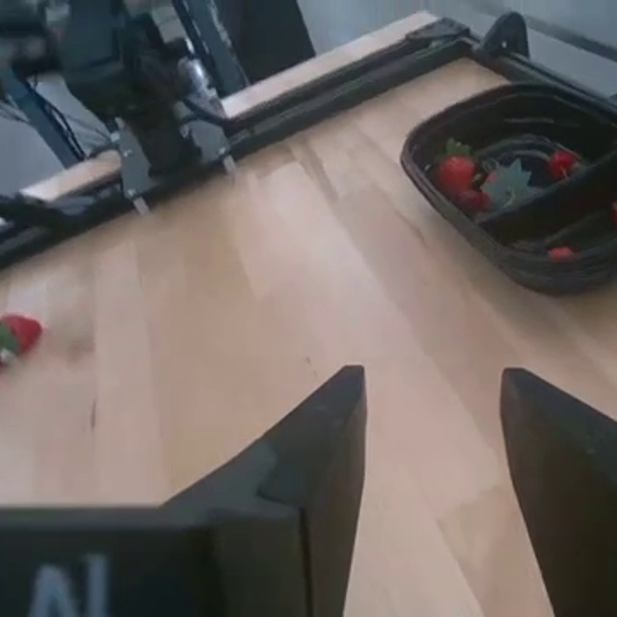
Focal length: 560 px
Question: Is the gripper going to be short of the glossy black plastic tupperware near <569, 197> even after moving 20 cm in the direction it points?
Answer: yes

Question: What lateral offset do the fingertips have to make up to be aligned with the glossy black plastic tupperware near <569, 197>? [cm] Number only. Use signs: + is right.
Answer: 11.7

